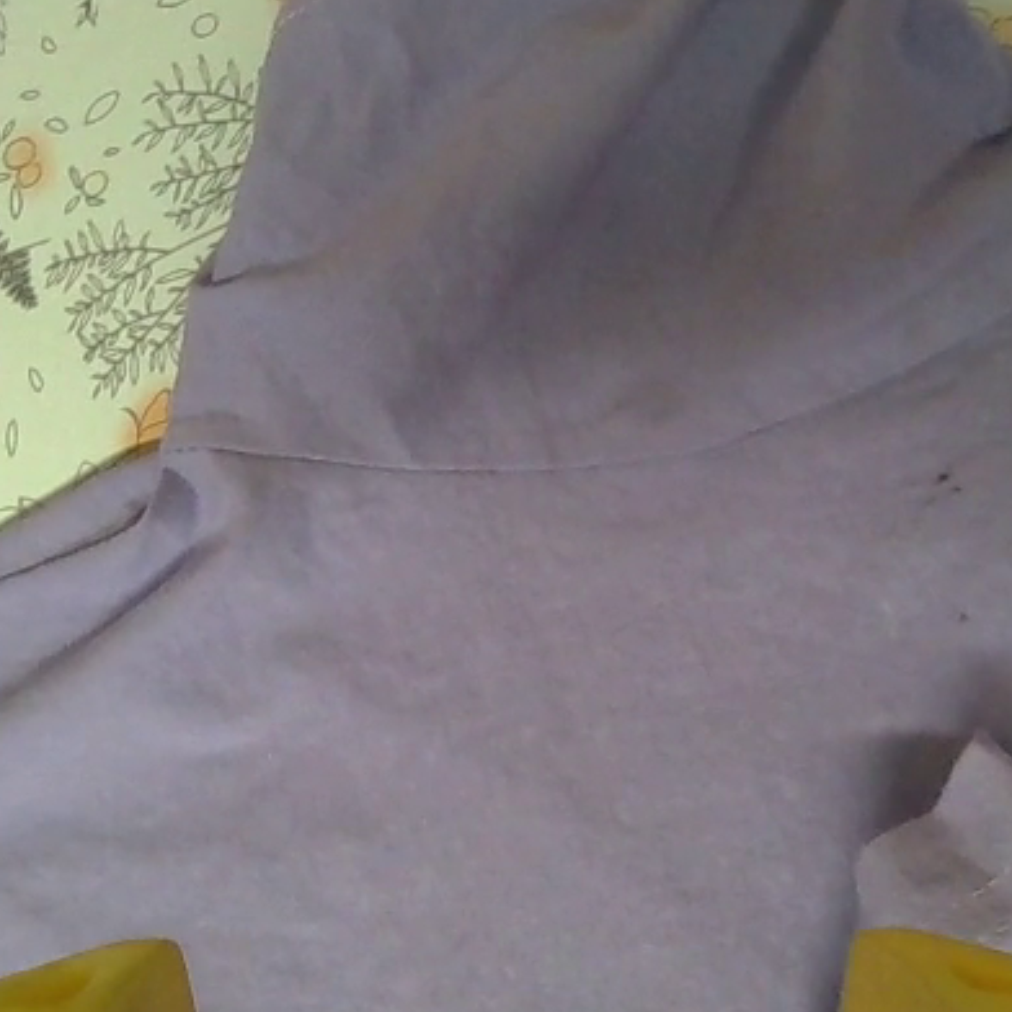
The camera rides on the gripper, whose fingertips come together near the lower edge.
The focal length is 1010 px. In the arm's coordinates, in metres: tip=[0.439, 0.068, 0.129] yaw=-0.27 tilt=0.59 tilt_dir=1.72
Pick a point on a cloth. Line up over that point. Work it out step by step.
Cloth: at (724, 398)
Where the gripper would land: (660, 828)
Error right in the image ≈ 0.016 m
Error up in the image ≈ 0.084 m
Image right, in the arm's axes = (cos(yaw), sin(yaw)) = (cos(-0.27), sin(-0.27)) = (0.964, -0.267)
Image up, in the arm's axes = (-sin(yaw), cos(yaw)) = (0.267, 0.964)
Move = error right * image right + error up * image up = 0.016 * (0.964, -0.267) + 0.084 * (0.267, 0.964) = (0.038, 0.077) m
Goal = tip + move = (0.439, 0.068) + (0.038, 0.077) = (0.477, 0.145) m
Distance to move = sqrt(0.038^2 + 0.077^2) = 0.086 m
Lined up before moving (within 0.02 m)? 0.086 >= 0.02, so no
